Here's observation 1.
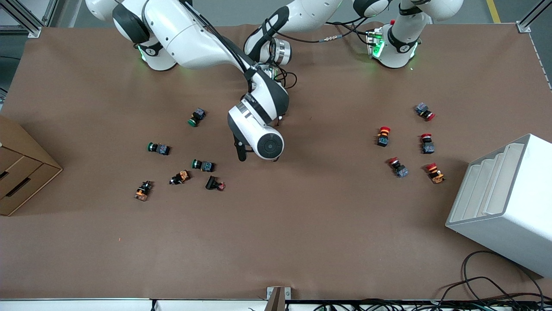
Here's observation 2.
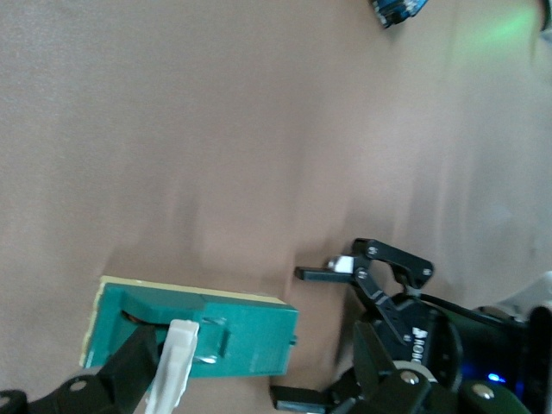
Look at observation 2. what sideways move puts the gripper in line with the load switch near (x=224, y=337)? left 0.7 inches
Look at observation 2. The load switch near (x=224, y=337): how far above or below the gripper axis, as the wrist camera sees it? down 0.6 inches
